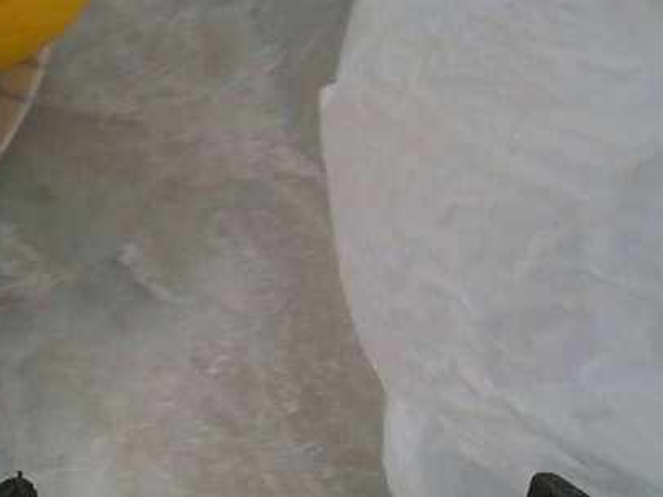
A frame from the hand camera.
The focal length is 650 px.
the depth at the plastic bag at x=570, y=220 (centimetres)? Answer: About 26.8 cm from the camera.
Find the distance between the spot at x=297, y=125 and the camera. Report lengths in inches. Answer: Maybe 9.9 in.
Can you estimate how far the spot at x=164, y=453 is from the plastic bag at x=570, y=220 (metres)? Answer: Close to 0.182 m.
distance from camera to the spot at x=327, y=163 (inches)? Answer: I'd say 10.0 in.
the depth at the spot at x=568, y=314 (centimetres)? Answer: Somewhere near 25.8 cm.
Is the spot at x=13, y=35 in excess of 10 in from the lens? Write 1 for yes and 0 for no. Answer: 0
